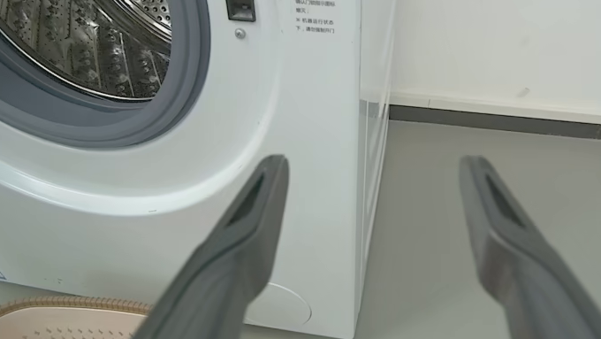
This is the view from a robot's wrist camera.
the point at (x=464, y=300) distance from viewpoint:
26in
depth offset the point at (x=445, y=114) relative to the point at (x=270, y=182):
36in
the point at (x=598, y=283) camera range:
26in
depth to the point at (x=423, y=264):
29in
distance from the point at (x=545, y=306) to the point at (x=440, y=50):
37in
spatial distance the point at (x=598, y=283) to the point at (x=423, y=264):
11in
